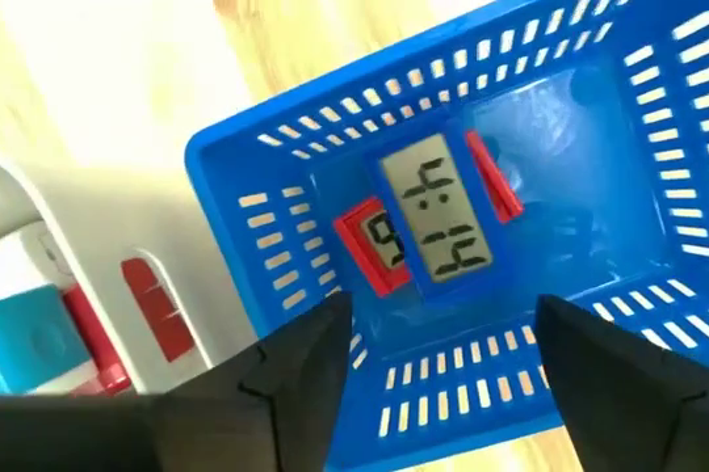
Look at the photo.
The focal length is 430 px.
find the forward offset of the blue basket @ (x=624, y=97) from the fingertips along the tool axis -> 2.6 in
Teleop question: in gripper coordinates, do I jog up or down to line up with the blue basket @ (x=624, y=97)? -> up
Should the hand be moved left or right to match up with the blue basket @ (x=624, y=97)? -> right
